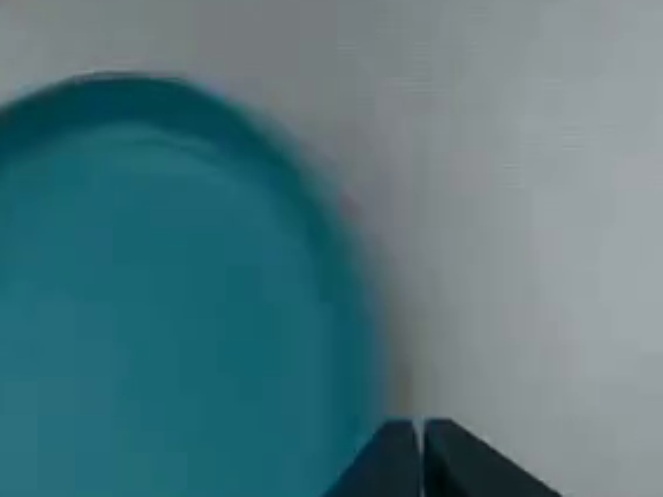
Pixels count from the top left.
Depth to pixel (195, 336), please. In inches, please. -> About 9 in
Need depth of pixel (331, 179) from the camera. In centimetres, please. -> About 23 cm
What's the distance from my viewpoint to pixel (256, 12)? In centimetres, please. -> About 26 cm
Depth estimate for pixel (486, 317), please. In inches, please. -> About 8 in
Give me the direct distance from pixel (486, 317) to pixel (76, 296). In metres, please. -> About 0.13 m
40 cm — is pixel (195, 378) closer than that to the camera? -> Yes
